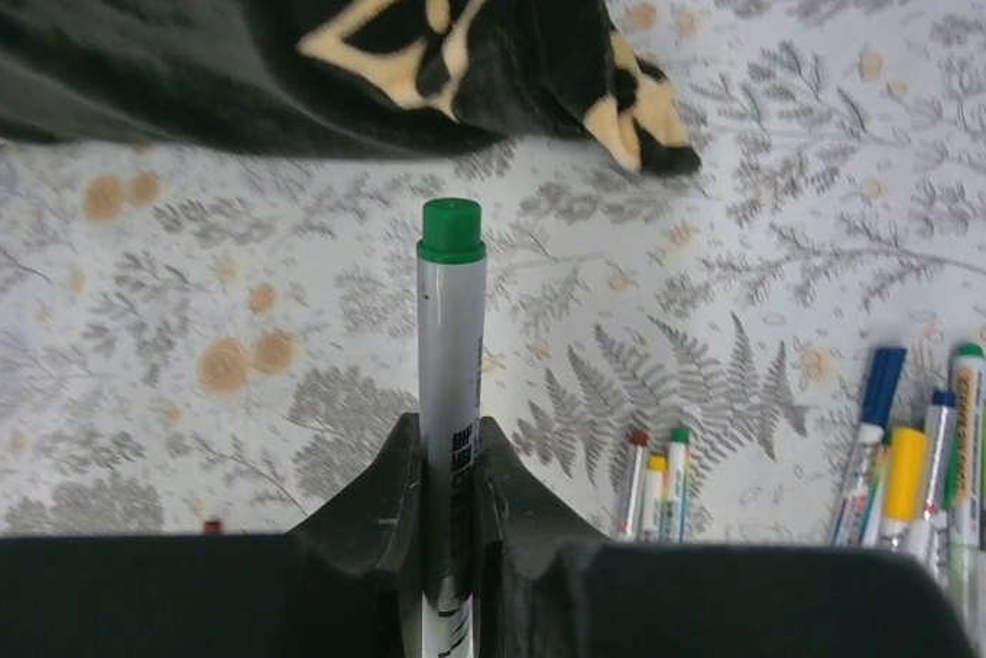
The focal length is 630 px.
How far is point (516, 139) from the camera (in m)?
0.381
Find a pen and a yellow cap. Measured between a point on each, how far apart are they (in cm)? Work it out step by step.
Pen: pixel (450, 246), depth ≈ 9.9 cm
Yellow cap: pixel (901, 509), depth ≈ 28.1 cm
Offset across the image ≈ 22.2 cm
Depth offset = 28.1 - 9.9 = 18.2 cm
Straight-line distance = √(offset across the image² + depth offset²) = √(22.2² + 18.2²) = 28.7 cm
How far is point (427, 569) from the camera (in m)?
0.124
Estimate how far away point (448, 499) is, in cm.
11.9
